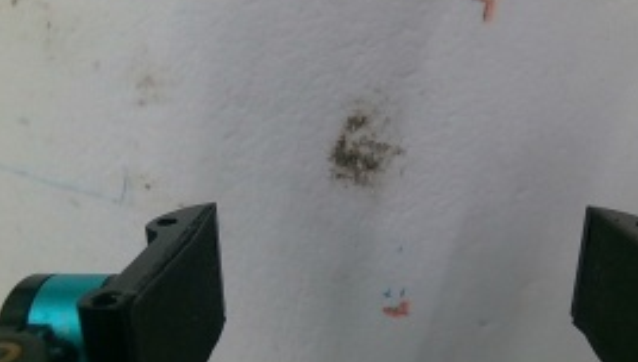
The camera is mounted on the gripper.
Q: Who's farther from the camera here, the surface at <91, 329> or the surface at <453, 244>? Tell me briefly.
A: the surface at <453, 244>
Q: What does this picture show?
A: It shows an open black gripper over a white surface with a dark speckled dirty patch and a few small coloured marks.
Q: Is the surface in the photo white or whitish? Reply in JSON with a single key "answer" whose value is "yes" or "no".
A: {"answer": "yes"}
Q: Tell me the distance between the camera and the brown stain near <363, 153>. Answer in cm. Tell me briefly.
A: Approximately 16.2 centimetres.
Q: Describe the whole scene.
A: A robot gripper's two black jaws are open over a white, slightly textured surface, and there is a teal part by the left jaw. A dark brown speckled patch lies near the middle of the surface. There are also some fainter smudges, a thin blue line on the left and a few small reddish and blue marks.
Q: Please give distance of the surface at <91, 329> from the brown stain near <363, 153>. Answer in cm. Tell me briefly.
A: That's roughly 10.7 centimetres.
